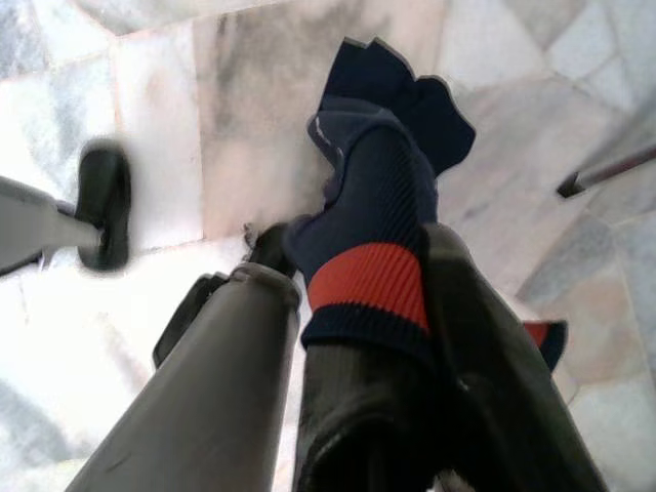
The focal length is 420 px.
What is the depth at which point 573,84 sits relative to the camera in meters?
0.626

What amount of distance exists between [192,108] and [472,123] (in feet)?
1.371

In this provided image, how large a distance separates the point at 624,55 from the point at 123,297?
849mm

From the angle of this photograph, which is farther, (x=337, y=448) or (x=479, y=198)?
(x=479, y=198)

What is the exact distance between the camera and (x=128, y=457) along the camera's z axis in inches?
5.61

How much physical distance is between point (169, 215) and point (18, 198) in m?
0.244

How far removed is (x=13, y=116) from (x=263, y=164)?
36.8 centimetres

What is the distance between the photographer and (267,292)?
26.6 centimetres

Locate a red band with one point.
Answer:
(369, 280)

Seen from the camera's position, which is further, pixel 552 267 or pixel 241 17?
pixel 552 267

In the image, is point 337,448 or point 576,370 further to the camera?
point 576,370

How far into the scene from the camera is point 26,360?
0.664 meters

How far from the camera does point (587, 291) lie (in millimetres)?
683

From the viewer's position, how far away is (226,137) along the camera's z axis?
24.10 inches

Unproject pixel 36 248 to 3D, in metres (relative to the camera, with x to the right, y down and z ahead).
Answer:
(-0.305, 0.006, 0.431)

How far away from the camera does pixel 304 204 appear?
24.81 inches

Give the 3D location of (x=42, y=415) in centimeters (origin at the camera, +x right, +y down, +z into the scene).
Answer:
(-47.0, 28.4, 68.0)

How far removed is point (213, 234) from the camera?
0.635 metres
